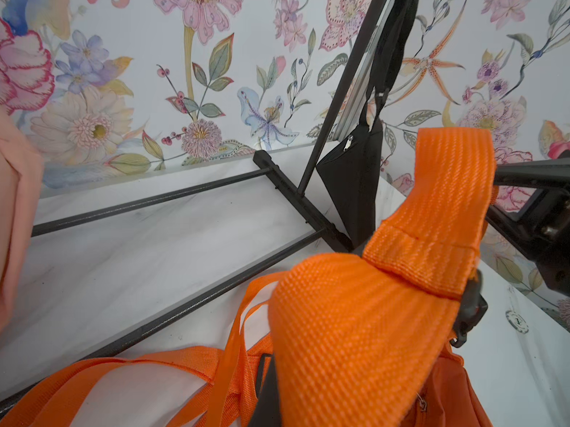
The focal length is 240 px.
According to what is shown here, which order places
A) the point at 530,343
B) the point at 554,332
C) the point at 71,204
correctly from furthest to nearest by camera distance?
the point at 554,332 → the point at 530,343 → the point at 71,204

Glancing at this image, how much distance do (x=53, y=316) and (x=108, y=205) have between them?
0.163m

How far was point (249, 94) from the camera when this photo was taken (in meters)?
0.534

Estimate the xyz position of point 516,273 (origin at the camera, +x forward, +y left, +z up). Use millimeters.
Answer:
(561, -549, -132)

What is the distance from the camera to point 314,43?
0.548m

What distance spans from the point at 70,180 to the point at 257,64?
0.389 meters

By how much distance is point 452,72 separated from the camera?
0.553 m

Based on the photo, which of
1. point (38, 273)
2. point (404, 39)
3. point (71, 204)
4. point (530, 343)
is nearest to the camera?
point (404, 39)

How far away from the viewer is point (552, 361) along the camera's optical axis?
422 mm

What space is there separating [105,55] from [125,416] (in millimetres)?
415

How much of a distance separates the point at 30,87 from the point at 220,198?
0.917 ft

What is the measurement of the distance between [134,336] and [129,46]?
0.368m

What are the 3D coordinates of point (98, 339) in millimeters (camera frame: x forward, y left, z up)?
(273, 200, -127)

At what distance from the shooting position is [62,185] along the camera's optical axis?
1.340 feet

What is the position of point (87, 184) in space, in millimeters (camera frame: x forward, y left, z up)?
(423, 333, 46)

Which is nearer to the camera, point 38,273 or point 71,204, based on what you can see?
point 38,273

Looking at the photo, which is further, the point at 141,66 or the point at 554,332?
the point at 554,332

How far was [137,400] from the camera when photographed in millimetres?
249

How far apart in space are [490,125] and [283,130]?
486 millimetres

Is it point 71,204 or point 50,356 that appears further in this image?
point 71,204

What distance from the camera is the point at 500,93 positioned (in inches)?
19.62

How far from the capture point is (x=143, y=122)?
431 mm

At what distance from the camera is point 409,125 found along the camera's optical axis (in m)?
0.654
